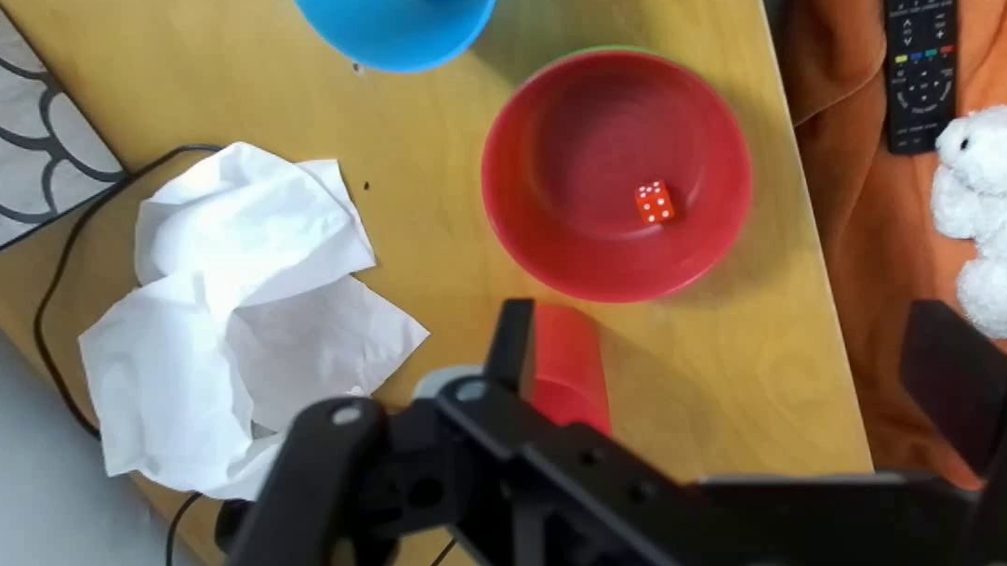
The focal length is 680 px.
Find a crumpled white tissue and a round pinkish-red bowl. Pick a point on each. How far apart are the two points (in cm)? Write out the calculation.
Crumpled white tissue: pixel (196, 322), depth ≈ 33.6 cm
Round pinkish-red bowl: pixel (619, 126), depth ≈ 33.8 cm
Difference across the image ≈ 23.0 cm
Depth difference = 33.8 − 33.6 = 0.2 cm
Distance = √(difference across the image² + depth difference²) = √(23.0² + 0.2²) = 23.0 cm
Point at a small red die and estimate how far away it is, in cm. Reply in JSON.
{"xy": [653, 203], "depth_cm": 34.0}
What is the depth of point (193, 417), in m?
0.344
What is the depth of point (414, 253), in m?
0.385
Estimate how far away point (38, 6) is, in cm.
33.3
